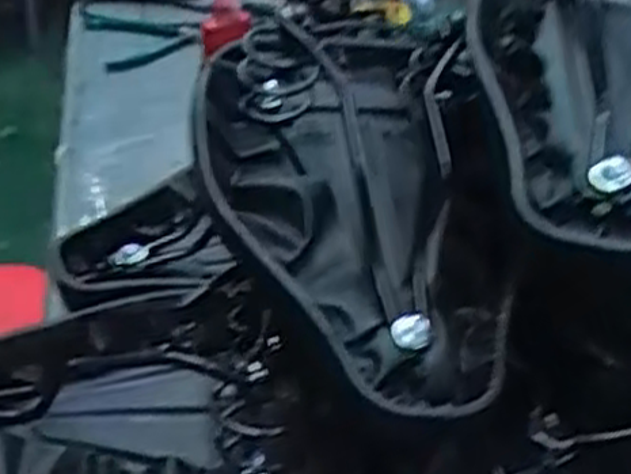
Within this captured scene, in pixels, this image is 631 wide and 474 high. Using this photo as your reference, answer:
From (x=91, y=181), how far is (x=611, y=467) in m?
0.586

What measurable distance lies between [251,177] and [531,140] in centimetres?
14.4

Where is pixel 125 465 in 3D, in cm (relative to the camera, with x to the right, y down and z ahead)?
(-9.7, 11.7, 52.3)

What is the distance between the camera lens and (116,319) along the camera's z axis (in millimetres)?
576

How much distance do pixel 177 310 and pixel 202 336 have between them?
2.3cm

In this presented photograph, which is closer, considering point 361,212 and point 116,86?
point 361,212

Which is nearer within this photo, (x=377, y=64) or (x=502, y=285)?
(x=502, y=285)

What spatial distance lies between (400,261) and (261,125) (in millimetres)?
119

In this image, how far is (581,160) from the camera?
1.495 ft

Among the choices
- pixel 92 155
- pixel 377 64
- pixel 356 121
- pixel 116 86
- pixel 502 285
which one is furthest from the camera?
pixel 116 86

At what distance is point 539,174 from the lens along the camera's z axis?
1.482ft

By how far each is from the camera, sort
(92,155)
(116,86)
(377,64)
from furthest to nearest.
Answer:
(116,86)
(92,155)
(377,64)

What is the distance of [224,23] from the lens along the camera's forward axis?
97.6cm

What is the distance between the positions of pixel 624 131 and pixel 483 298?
107 mm

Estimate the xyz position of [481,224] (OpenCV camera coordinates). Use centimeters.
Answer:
(8.3, -0.6, 50.1)

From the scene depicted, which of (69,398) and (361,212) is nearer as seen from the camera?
(361,212)

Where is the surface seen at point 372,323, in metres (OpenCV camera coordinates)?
(0.027, 0.041, 0.473)

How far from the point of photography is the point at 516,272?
19.09 inches

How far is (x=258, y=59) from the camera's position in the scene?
0.540 metres

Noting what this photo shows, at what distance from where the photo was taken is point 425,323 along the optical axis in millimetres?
473

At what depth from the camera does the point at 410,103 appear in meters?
0.579

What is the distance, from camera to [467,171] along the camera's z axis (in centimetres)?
49.7

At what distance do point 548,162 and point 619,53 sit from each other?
0.093 meters
